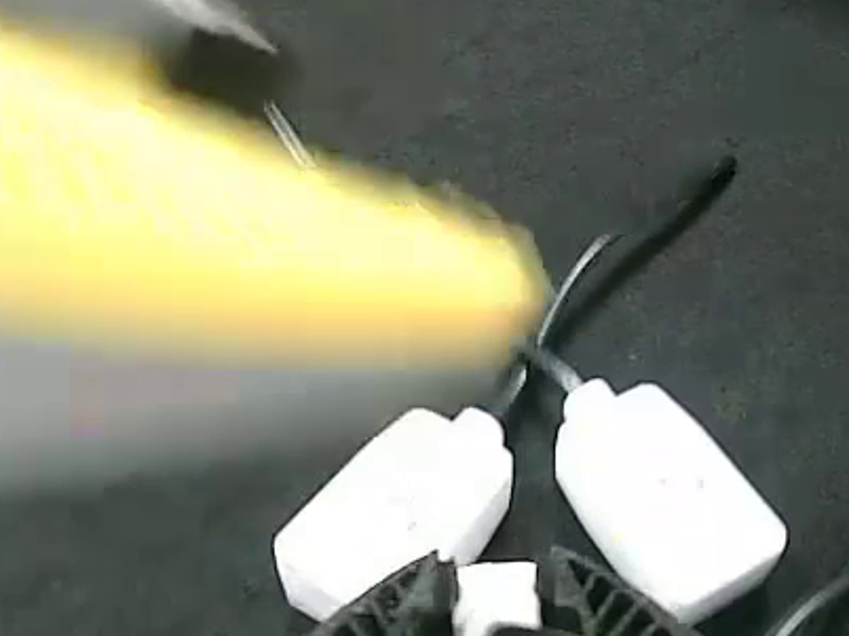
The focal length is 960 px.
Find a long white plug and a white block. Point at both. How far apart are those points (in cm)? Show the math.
Long white plug: at (670, 491), depth ≈ 19.9 cm
White block: at (400, 510), depth ≈ 19.5 cm
Gap across the image ≈ 5.6 cm
Depth gap = 19.9 − 19.5 = 0.4 cm
Distance = √(gap across the image² + depth gap²) = √(5.6² + 0.4²) = 5.6 cm
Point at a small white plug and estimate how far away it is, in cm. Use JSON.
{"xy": [495, 622], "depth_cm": 12.0}
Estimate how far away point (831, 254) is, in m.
0.269
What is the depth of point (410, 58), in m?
0.311
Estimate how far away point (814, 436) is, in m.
0.233
